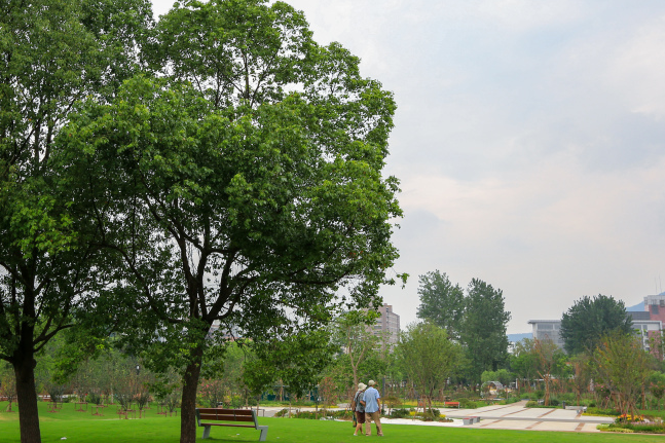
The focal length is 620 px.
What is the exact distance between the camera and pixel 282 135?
44.1 ft

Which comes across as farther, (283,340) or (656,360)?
(656,360)

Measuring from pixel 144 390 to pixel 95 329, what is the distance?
34.2 m

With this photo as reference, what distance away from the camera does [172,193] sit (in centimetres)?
1297

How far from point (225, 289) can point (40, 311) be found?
5115mm

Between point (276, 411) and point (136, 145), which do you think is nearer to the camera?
point (136, 145)

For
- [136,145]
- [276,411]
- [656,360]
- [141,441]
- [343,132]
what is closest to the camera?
[136,145]

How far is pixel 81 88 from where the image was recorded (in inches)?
605

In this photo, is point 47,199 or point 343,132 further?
point 343,132

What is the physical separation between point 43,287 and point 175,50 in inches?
288

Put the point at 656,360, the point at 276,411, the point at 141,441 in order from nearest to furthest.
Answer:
1. the point at 141,441
2. the point at 276,411
3. the point at 656,360

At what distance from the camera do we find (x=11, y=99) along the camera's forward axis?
1446cm

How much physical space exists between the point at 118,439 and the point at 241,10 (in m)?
13.7

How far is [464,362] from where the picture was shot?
6708 cm

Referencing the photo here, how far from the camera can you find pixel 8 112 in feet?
45.4

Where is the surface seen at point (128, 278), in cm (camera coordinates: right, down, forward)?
(-538, 149, 1611)

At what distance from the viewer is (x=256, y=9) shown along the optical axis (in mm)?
16232

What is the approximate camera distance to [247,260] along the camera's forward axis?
15.6 m

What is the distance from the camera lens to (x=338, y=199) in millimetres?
13166

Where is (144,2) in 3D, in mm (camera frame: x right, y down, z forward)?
(-5389, -6259, 17251)

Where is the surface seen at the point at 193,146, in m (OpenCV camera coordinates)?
(-2.97, -1.60, 13.00)

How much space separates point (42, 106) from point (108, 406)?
41844 millimetres

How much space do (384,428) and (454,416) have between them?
48.6ft
